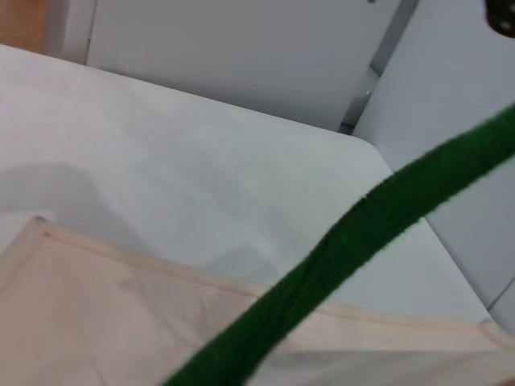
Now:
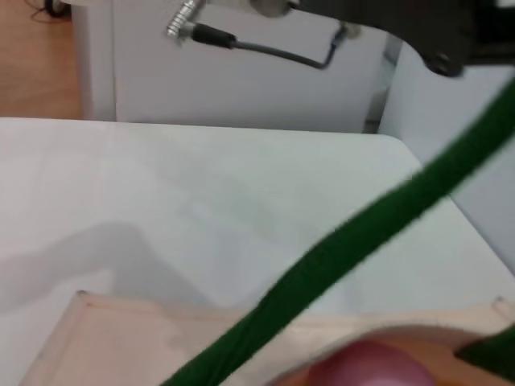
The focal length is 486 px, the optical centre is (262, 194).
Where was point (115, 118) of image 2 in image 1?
[85, 60]
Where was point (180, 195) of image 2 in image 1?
[150, 147]
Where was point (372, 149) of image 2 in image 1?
[346, 149]
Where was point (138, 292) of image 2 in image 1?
[95, 232]
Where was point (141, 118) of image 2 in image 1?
[115, 65]
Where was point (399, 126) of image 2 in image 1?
[375, 132]
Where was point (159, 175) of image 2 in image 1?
[130, 123]
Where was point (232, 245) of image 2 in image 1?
[202, 207]
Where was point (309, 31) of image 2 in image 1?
[308, 16]
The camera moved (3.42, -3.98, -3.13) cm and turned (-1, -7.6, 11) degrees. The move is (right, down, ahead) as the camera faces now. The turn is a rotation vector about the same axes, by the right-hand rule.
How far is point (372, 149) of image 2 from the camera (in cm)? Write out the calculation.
Match in image 1: (346, 149)
Lens distortion: small
Without the rotation = (346, 149) rotated by (1, 7.6, -11) degrees = (403, 117)
Shift in y = 117 - 149 = -32 px
Pixels from centre = 117 - 194 = -77 px
Depth = (focal length * move down - pixels from centre * move ahead) / shift = (486 * (-3.98) - (-77) * (-3.13)) / (-32) = (-1934.28 - 241.01) / (-32) = -2175.29 / (-32) = 68.0 cm
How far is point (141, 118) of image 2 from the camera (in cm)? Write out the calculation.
Match in image 1: (115, 65)
Lens distortion: small
Without the rotation = (115, 65) rotated by (1, 7.6, -11) degrees = (160, 84)
Shift in y = 84 - 118 = -34 px
Pixels from centre = 84 - 194 = -110 px
Depth = (focal length * move down - pixels from centre * move ahead) / shift = (486 * (-3.98) - (-110) * (-3.13)) / (-34) = (-1934.28 - 344.3) / (-34) = -2278.58 / (-34) = 67.0 cm
